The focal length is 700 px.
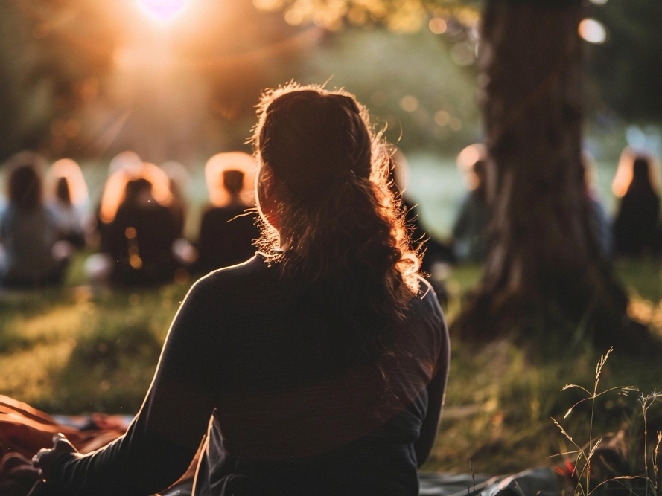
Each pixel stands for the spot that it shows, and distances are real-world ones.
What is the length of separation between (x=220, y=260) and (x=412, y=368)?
4572 mm

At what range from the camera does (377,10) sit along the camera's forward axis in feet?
20.0

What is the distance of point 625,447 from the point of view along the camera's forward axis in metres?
2.65

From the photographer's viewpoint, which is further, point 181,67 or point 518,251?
point 181,67

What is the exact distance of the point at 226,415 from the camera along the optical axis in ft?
5.54

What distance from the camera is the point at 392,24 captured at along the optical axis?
7384 millimetres

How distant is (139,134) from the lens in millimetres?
18902

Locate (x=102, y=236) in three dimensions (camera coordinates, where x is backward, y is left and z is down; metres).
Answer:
(-7.67, 2.50, -0.12)

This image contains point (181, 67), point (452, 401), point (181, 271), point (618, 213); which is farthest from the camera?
point (181, 67)

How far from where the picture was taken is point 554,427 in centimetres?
362

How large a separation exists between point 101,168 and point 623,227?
16539 millimetres

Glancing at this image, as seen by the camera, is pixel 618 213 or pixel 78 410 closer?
pixel 78 410

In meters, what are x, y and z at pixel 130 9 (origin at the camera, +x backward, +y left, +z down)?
(-8.51, 2.43, -2.90)

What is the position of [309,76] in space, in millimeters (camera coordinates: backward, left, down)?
(-18012, 554, -4390)

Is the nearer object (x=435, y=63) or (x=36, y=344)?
(x=36, y=344)

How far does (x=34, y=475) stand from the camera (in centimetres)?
217

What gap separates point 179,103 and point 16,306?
10.9 meters

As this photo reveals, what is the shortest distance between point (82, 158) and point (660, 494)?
2297 cm

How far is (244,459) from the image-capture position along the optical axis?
1685mm

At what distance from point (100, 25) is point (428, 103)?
12.1 metres

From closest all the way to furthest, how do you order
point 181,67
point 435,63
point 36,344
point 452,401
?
point 452,401
point 36,344
point 181,67
point 435,63

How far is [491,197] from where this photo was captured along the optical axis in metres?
4.95

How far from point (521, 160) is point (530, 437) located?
1.93 metres
